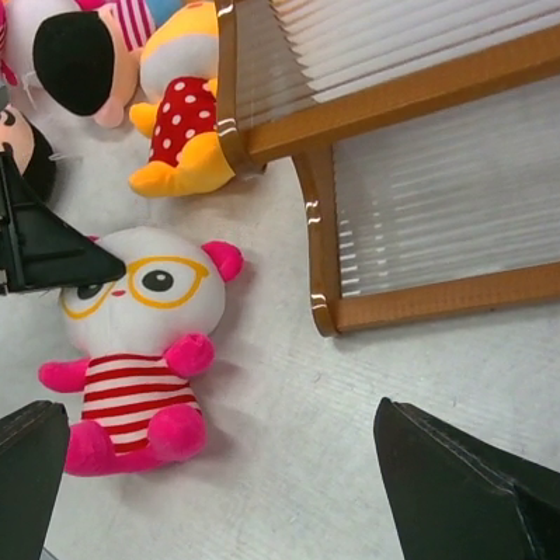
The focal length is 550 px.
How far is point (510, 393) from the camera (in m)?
0.326
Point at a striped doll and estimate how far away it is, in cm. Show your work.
Position in the image: (142, 326)
Endpoints: (108, 473), (159, 228)
Span in pixels = sqrt((159 - 108)^2 + (473 - 228)^2) = 250 px
True span: about 18.6 cm
Depth = focal length * true span / span in pixels = 550 * 18.6 / 250 = 40.9 cm
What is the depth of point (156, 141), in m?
0.471
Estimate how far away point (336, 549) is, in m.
0.343
